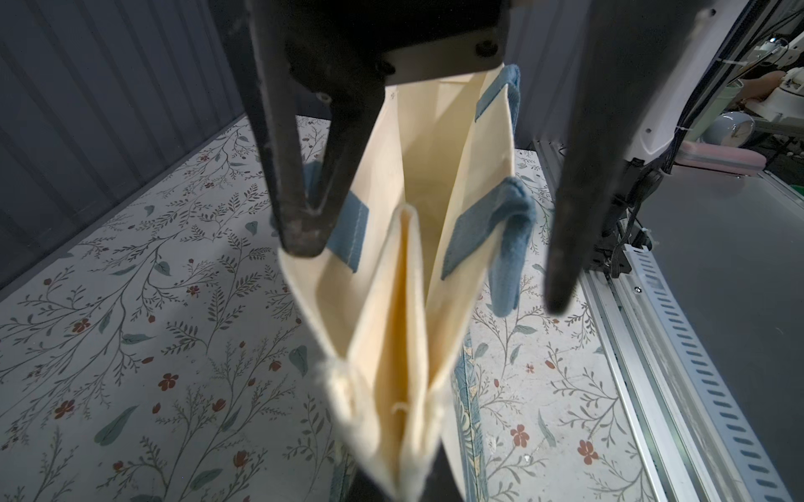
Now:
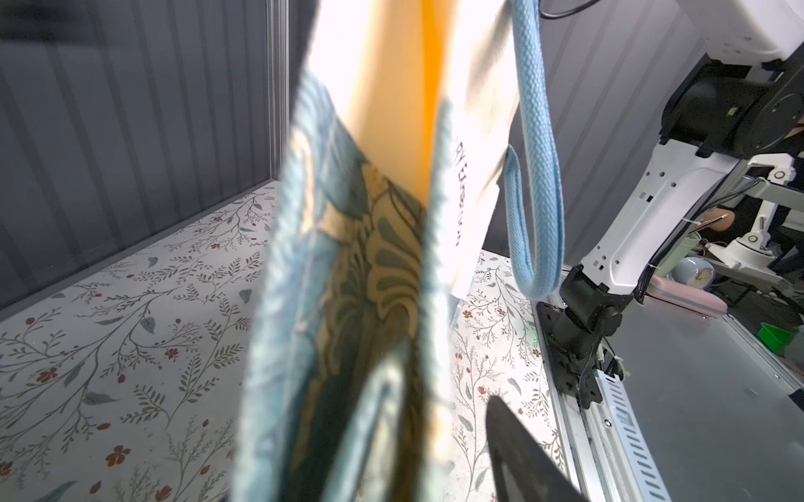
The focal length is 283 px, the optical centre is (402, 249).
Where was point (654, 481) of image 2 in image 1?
[686, 333]
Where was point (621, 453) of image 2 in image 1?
[652, 314]
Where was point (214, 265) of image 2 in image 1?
[213, 204]
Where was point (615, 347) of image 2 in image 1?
[642, 221]
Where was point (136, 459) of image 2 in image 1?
[186, 381]
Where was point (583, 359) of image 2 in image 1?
[610, 236]
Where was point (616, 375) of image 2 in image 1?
[644, 246]
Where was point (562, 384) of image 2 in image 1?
[589, 261]
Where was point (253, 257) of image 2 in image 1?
[250, 190]
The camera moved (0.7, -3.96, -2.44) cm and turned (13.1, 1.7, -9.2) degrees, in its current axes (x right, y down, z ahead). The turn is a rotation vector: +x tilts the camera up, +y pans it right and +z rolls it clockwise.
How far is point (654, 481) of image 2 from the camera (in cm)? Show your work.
In image 1: (686, 333)
Lens distortion: small, but non-square pixels can throw off triangulation
Depth ≈ 36.2 cm
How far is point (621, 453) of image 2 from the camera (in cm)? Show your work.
In image 1: (652, 314)
Lens distortion: small, but non-square pixels can throw off triangulation
Depth ≈ 38.3 cm
